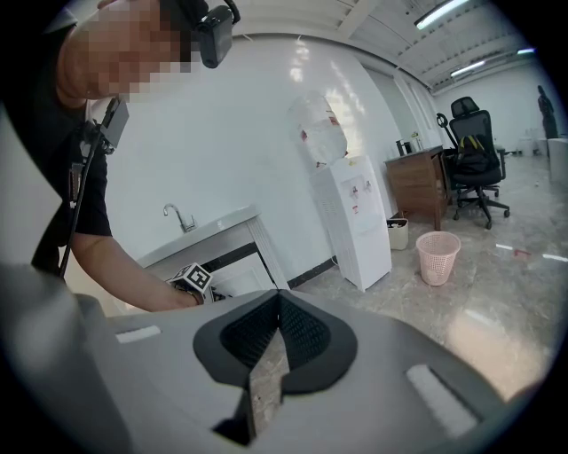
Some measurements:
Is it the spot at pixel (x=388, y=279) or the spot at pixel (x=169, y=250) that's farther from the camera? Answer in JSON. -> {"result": "spot at pixel (x=388, y=279)"}
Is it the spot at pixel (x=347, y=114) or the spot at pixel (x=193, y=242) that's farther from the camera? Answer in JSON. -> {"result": "spot at pixel (x=347, y=114)"}
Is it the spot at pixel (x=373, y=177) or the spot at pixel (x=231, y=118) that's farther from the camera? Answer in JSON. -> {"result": "spot at pixel (x=231, y=118)"}
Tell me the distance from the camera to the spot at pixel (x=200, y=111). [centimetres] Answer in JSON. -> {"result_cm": 81.2}
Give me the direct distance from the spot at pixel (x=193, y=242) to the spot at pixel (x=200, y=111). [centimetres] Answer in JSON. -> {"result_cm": 112.1}
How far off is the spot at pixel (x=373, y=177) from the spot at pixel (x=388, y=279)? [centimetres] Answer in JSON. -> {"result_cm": 71.1}
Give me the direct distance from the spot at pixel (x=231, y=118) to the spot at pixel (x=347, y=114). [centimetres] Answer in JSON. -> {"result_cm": 118.0}
